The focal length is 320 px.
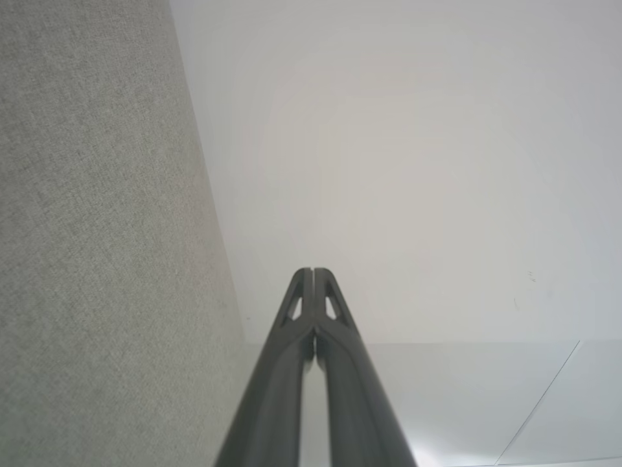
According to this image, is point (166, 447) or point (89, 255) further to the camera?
point (166, 447)

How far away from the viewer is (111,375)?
20.8 cm

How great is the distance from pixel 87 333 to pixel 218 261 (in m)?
0.23

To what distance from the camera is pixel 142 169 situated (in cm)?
24.5

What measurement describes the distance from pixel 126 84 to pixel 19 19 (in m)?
0.08

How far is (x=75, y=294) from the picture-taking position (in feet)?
0.59

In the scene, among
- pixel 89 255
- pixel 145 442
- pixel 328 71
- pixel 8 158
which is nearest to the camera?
pixel 8 158

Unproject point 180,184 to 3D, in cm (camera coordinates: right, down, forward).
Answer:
(-12.7, -4.8, 31.3)

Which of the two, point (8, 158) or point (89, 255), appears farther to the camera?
point (89, 255)

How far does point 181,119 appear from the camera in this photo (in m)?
0.32

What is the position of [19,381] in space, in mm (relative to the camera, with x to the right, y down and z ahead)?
(-136, 69, 147)

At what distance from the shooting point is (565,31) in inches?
15.87

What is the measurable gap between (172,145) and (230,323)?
27.4 centimetres

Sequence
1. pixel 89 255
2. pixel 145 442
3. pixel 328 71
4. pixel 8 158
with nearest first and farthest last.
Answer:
pixel 8 158
pixel 89 255
pixel 145 442
pixel 328 71

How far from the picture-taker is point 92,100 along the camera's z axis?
192mm

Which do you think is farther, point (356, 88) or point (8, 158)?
point (356, 88)

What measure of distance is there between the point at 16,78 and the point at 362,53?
0.40 m

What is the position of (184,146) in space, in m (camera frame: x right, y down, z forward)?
(-0.129, -0.090, 0.329)

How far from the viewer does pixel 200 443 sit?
0.35 meters

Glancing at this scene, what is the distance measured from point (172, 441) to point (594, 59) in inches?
26.95

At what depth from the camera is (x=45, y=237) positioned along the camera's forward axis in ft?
0.52

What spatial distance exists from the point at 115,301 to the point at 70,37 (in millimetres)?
160

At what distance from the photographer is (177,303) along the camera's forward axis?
299mm
